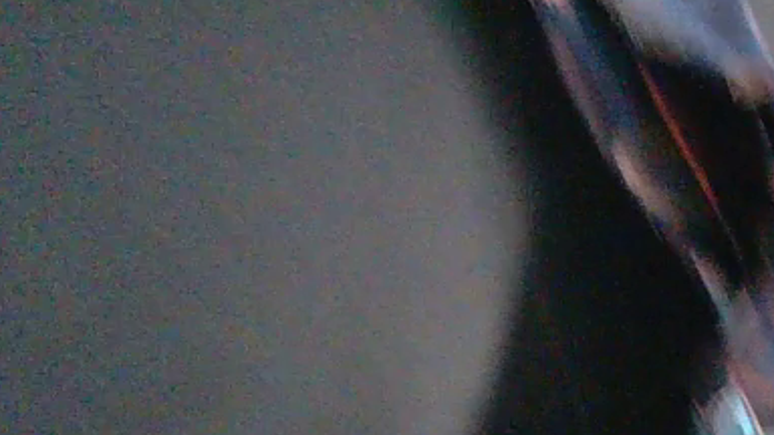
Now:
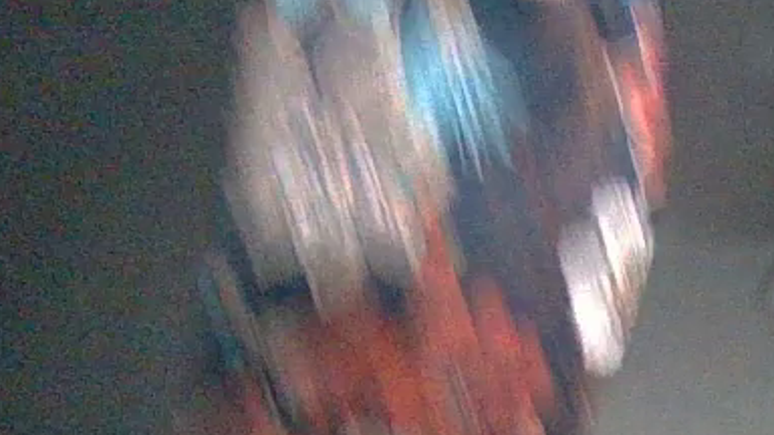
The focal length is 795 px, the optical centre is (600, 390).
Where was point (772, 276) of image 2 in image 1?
out of view
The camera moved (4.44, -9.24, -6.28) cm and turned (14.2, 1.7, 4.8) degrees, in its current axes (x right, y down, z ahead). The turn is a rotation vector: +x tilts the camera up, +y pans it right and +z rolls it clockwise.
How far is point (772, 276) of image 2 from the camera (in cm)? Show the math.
Match in image 1: out of view, so can't triangulate
Depth by eye ≈ 37.0 cm
